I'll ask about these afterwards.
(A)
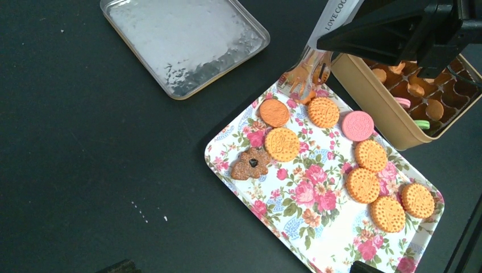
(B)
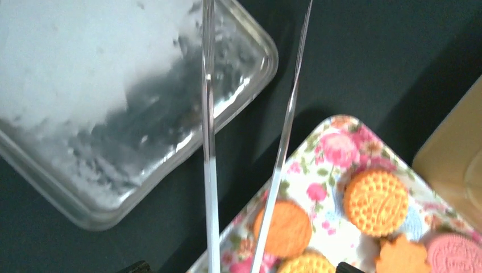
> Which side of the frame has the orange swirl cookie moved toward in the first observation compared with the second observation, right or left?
left
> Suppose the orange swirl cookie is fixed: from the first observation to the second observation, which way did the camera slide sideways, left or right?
left
